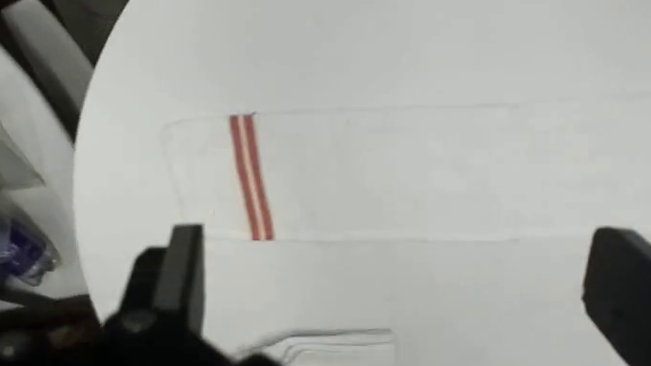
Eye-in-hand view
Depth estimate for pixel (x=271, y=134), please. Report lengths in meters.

0.697 m.

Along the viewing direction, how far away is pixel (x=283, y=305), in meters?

0.783 m.

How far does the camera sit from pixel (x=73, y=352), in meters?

0.113 m.

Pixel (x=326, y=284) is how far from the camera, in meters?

0.762 m.

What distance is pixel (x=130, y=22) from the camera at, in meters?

0.671 m.

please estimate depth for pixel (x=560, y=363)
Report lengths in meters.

0.754 m.

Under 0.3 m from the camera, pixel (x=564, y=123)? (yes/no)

No.

